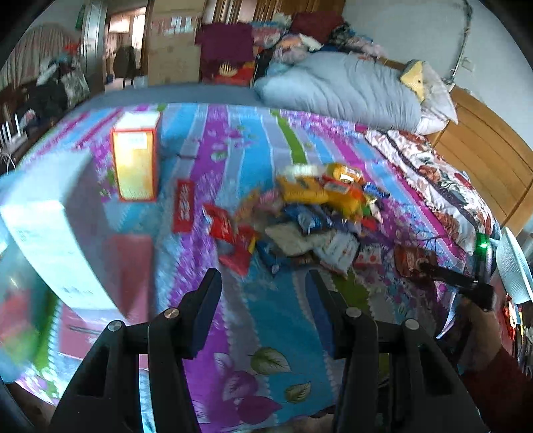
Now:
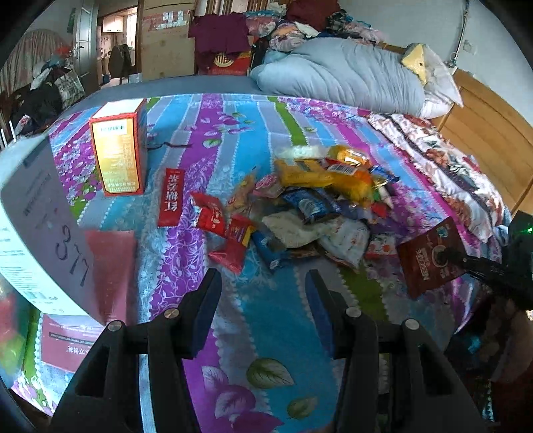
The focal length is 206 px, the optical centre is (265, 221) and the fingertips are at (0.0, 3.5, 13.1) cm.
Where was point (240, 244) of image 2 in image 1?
[247, 251]
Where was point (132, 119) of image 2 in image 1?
[152, 133]
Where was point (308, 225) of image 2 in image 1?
[305, 237]
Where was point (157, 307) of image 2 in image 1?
[174, 303]
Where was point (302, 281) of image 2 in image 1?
[301, 284]
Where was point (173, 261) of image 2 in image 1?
[188, 264]
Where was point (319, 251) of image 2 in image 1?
[314, 259]
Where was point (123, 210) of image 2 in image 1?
[139, 216]
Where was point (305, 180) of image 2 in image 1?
[304, 197]
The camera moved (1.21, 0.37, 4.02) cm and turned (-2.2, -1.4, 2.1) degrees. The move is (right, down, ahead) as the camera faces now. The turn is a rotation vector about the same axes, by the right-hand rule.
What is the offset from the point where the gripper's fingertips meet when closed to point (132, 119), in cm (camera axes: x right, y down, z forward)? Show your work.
Same point in image 1: (152, 133)
Lens distortion: too large to triangulate
Depth by eye ~ 20.0 cm
Right of the camera ~ -17.2 cm
Down from the camera ~ -13.2 cm
Offset = (right, down, depth) - fingertips = (-17.2, -13.2, 20.0) - (0.0, 3.5, 13.1) = (-17.2, -16.7, 6.9) cm
Between the fingers? no
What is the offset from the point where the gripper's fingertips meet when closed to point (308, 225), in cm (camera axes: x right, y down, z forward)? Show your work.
Same point in image 1: (305, 237)
Lens distortion: small
With the camera's turn undone = (305, 237) rotated by (2.2, 1.4, -2.1) degrees = (311, 228)
Shift in x = 311 - 308 = 3 px, too small to triangulate
Depth by eye ~ 24.7 cm
Right of the camera = (x - centre x) * depth / focal length = (308 - 265) * 24.7 / 206 = 5.2 cm
Down from the camera = (y - centre y) * depth / focal length = (225 - 221) * 24.7 / 206 = 0.5 cm
Offset = (right, down, depth) - fingertips = (5.2, 0.5, 24.7) - (0.0, 3.5, 13.1) = (5.2, -3.0, 11.6) cm
Between the fingers? no
